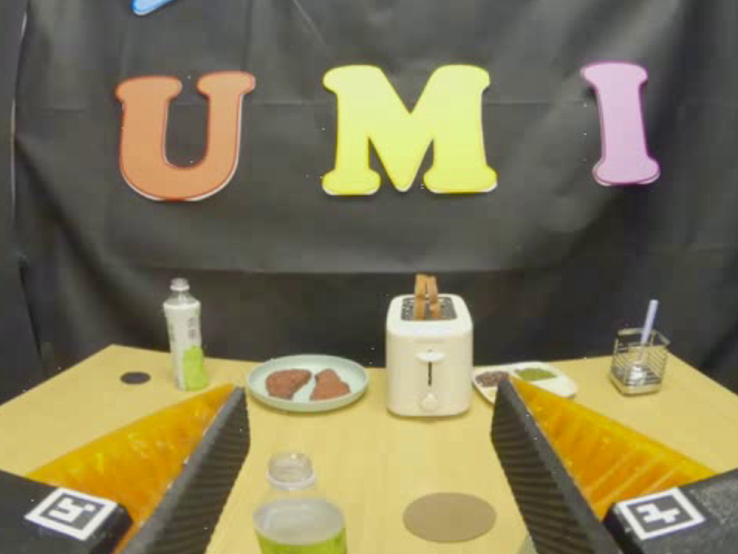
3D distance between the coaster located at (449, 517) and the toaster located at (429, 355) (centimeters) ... 28.8
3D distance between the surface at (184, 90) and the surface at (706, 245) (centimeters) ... 121.7
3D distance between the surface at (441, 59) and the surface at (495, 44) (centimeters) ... 12.8
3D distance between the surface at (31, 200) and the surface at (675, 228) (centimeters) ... 143.4
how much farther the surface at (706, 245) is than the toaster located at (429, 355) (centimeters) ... 22.8
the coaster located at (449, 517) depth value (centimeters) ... 47.5
